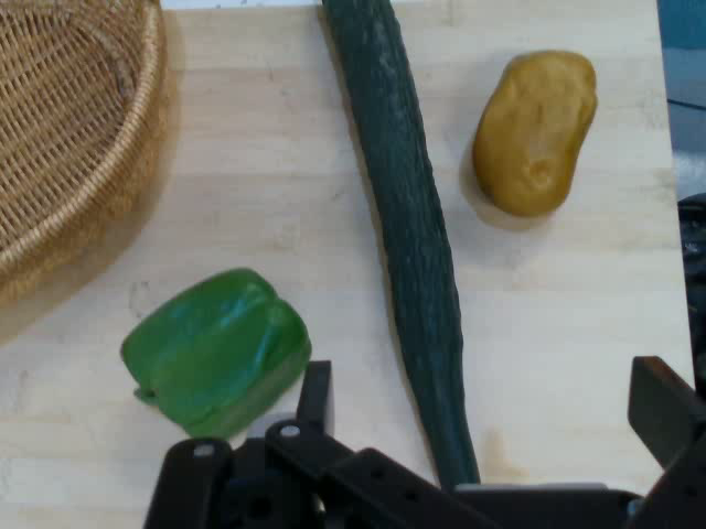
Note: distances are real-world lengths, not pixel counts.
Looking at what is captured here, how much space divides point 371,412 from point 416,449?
30mm

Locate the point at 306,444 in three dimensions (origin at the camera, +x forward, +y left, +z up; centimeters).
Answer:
(12.4, 0.9, -3.4)

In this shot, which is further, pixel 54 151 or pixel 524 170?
pixel 54 151

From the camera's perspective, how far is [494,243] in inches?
15.04

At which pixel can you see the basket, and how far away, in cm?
(66, 132), 41.5 cm

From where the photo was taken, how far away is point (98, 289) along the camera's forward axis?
1.310ft

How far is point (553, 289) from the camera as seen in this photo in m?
0.371

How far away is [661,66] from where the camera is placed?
1.328ft

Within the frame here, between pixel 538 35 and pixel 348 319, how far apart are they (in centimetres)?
21.4

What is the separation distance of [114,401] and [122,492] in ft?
0.162

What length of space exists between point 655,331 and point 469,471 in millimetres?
127

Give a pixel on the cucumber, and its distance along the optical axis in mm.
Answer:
[408, 241], 353 mm

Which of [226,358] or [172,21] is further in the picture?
[172,21]

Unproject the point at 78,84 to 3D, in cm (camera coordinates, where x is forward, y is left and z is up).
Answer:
(42.5, 17.4, 11.4)

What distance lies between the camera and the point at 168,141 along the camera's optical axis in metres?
0.422

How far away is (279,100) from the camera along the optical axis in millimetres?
422

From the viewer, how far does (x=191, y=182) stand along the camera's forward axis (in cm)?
41.3

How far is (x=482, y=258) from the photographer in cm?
38.0

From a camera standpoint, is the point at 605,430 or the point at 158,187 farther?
the point at 158,187
